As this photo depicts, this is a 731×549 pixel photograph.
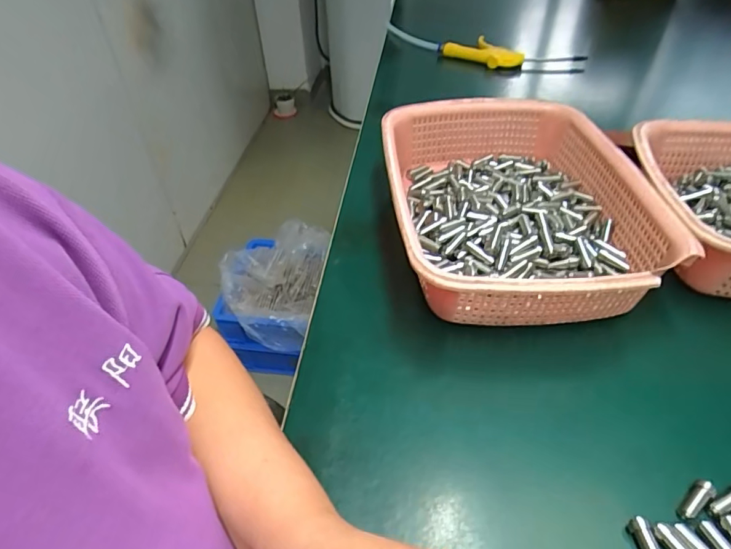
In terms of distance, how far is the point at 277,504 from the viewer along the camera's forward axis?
0.749 ft

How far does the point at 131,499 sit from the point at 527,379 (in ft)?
0.868

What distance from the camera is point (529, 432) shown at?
1.053 ft

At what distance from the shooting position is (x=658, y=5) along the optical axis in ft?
3.083

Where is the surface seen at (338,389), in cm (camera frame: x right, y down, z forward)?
(-2.0, 8.4, 35.0)

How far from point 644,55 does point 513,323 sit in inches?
33.59

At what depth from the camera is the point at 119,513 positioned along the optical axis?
0.186m

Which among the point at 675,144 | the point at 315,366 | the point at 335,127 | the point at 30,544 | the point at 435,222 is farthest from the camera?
the point at 335,127

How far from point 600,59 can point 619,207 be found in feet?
1.964

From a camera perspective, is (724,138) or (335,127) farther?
(335,127)

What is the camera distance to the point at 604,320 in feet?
1.260

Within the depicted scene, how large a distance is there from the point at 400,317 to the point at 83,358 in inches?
9.91

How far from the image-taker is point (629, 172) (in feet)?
1.402

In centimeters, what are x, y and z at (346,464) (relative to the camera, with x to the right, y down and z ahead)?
(-1.2, 12.2, 30.7)

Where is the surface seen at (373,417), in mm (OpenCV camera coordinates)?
(6, 99, 331)

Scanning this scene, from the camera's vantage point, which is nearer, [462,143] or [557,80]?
[462,143]

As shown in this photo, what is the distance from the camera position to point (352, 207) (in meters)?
0.489

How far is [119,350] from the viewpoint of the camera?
20.2cm

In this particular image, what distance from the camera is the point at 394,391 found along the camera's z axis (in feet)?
1.133

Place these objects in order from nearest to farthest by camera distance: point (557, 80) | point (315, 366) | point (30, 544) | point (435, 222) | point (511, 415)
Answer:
point (30, 544) → point (511, 415) → point (315, 366) → point (435, 222) → point (557, 80)

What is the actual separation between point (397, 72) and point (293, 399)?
83.1cm

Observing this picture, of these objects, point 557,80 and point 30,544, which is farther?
point 557,80

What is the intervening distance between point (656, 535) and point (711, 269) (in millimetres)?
216
